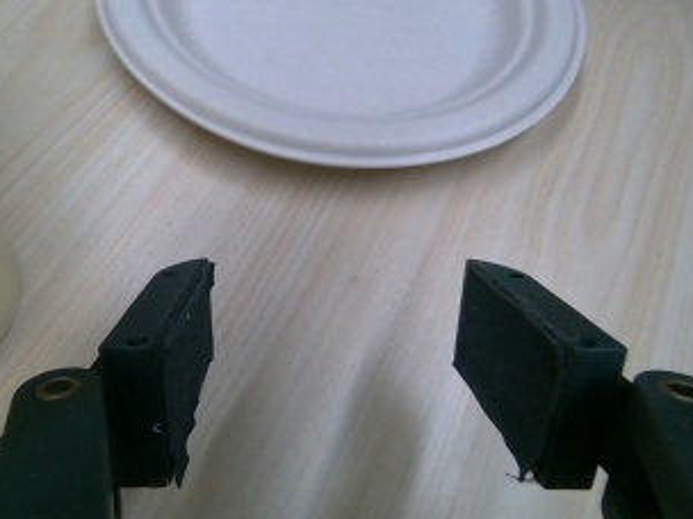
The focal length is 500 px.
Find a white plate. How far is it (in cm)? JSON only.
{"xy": [331, 83], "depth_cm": 16.9}
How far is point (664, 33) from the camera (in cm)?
19.4
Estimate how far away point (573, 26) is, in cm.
17.9
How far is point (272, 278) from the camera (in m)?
0.136
